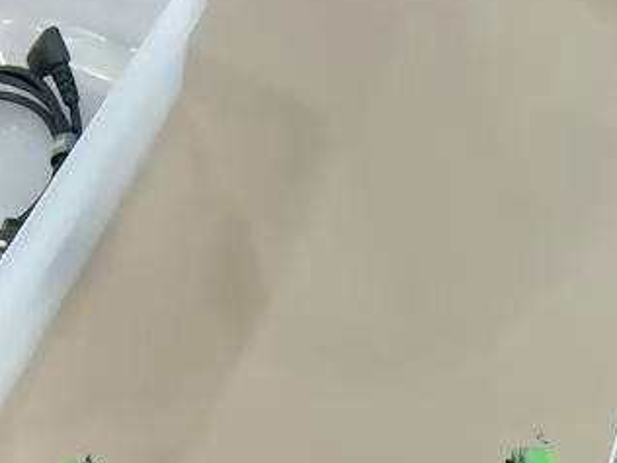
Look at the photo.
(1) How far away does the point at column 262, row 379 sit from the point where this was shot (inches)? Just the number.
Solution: 15.6
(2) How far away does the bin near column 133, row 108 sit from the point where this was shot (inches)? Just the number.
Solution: 14.0
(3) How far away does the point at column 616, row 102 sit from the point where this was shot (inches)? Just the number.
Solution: 20.5
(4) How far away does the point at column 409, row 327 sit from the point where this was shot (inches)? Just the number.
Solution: 16.5
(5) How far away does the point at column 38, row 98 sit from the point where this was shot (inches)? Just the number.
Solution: 17.1
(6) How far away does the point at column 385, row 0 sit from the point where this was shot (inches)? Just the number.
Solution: 21.2
